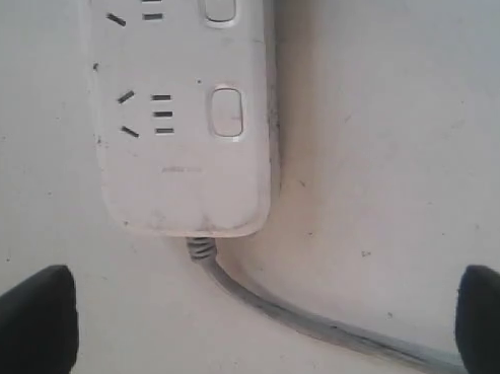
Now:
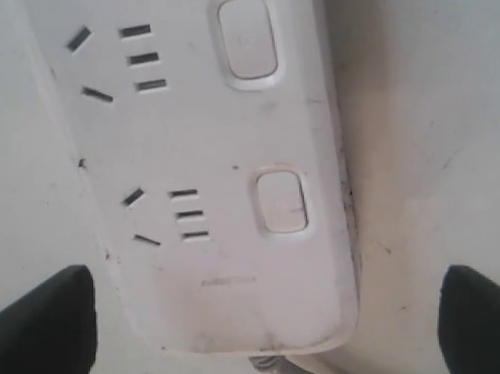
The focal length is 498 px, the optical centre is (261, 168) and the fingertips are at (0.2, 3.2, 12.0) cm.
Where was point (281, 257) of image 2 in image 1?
[221, 154]
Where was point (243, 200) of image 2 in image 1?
[201, 107]
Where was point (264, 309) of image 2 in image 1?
[204, 195]
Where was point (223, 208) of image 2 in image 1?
[187, 111]
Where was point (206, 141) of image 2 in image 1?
[182, 60]
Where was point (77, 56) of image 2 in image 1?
out of view
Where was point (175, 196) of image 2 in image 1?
[155, 99]
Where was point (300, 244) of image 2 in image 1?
[236, 146]
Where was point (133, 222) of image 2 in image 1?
[122, 116]
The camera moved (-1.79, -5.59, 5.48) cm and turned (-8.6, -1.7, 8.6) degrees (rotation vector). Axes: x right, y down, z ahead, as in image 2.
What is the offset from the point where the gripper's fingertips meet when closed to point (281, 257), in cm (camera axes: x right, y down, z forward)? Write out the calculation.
Same point in image 1: (221, 154)
Lens distortion: small
With the camera's turn undone = (221, 154) rotated by (8.6, 1.7, -8.6) degrees = (228, 84)
Disparity in y = 84 - 257 = -173 px
Pixels from centre = 84 - 168 = -84 px
Depth = (focal length * move down - pixels from centre * move ahead) / disparity = (498 * (-5.59) - (-84) * 5.48) / (-173) = (-2783.82 - (-460.32)) / (-173) = -2323.5 / (-173) = 13.4 cm
Right of the camera = (x - centre x) * depth / focal length = (281 - 261) * 13.4 / 498 = 0.5 cm
Down from the camera = (y - centre y) * depth / focal length = (257 - 168) * 13.4 / 498 = 2.4 cm
Offset = (right, down, depth) - fingertips = (0.5, 2.4, 13.4) - (0.2, 3.2, 12.0) = (0.3, -0.8, 1.4) cm
Would the fingertips close on that exact spot? no
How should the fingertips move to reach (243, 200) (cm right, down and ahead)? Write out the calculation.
Same point in image 1: (201, 107)
Lens distortion: small
With the camera's turn undone = (201, 107) rotated by (8.6, 1.7, -8.6) degrees = (200, 39)
Disparity in y = 39 - 200 = -161 px
Pixels from centre = 39 - 168 = -129 px
Depth = (focal length * move down - pixels from centre * move ahead) / disparity = (498 * (-5.59) - (-129) * 5.48) / (-161) = (-2783.82 - (-706.92)) / (-161) = -2076.9 / (-161) = 12.9 cm
Right of the camera = (x - centre x) * depth / focal length = (243 - 261) * 12.9 / 498 = -0.5 cm
Down from the camera = (y - centre y) * depth / focal length = (200 - 168) * 12.9 / 498 = 0.8 cm
Offset = (right, down, depth) - fingertips = (-0.5, 0.8, 12.9) - (0.2, 3.2, 12.0) = (-0.7, -2.4, 0.9) cm
Would the fingertips close on that exact spot? no
